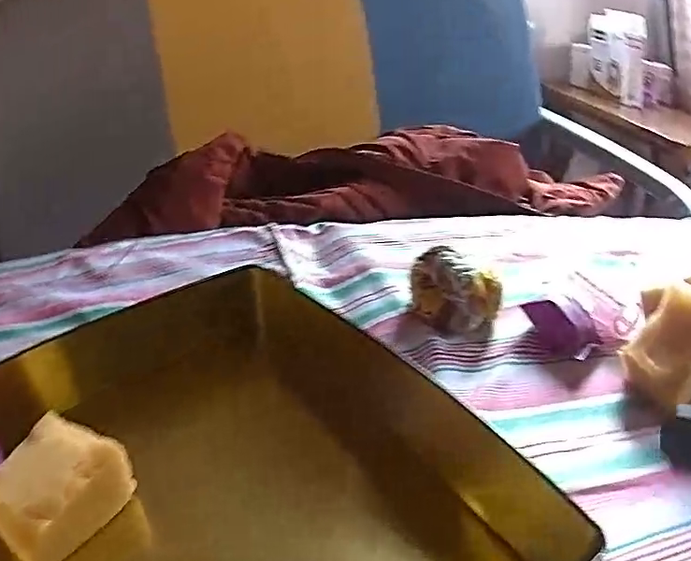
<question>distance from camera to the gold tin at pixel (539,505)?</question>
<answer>Roughly 21.3 cm.</answer>
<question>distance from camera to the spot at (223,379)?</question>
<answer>Roughly 34.6 cm.</answer>
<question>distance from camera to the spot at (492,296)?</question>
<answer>Roughly 37.7 cm.</answer>
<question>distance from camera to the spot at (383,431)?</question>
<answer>Roughly 29.7 cm.</answer>
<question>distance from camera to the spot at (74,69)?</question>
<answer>Roughly 90.7 cm.</answer>
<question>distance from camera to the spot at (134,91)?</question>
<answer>Roughly 93.9 cm.</answer>
